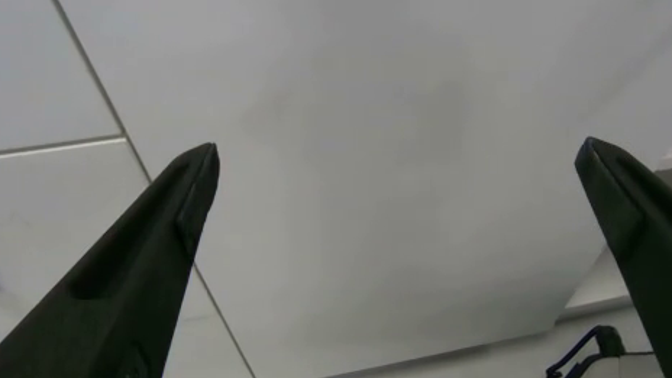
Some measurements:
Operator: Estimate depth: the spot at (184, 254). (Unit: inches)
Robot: 4.3 in.
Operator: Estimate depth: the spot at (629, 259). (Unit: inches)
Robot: 4.0 in.
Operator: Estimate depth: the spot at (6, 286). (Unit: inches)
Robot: 11.8 in.
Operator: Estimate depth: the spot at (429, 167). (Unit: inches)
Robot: 11.2 in.
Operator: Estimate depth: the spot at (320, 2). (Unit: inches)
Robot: 7.6 in.
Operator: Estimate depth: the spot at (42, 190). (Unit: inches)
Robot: 9.7 in.
